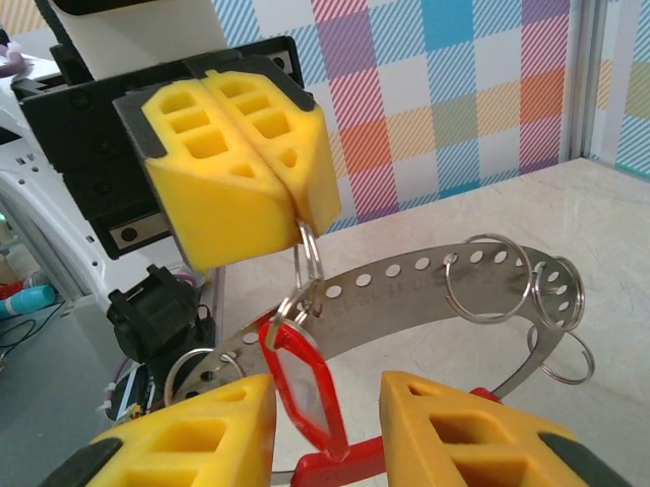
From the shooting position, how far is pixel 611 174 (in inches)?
26.84

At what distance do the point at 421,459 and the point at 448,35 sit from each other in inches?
29.48

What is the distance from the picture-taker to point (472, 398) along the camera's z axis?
7.5cm

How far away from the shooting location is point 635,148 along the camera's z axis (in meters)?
0.687

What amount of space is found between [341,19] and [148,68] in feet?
1.924

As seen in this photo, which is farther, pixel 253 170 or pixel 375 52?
pixel 375 52

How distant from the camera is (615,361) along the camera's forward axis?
1.265 ft

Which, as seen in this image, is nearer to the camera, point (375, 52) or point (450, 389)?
point (450, 389)

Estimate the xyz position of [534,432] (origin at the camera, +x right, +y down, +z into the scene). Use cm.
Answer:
(3.4, 3.0, 6.3)

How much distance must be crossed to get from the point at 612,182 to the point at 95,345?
87.3cm

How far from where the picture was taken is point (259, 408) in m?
0.074

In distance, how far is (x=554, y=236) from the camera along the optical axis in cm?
57.2

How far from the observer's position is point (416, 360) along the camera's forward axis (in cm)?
44.5

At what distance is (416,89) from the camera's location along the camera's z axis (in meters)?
0.701

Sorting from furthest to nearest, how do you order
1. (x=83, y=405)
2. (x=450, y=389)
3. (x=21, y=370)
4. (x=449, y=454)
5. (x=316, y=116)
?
(x=21, y=370) > (x=83, y=405) > (x=316, y=116) > (x=450, y=389) > (x=449, y=454)

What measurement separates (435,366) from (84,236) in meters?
0.395

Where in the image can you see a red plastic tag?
[304, 379]

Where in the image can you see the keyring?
[450, 284]

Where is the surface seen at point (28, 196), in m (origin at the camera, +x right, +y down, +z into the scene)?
(-0.296, -0.049, 0.402)
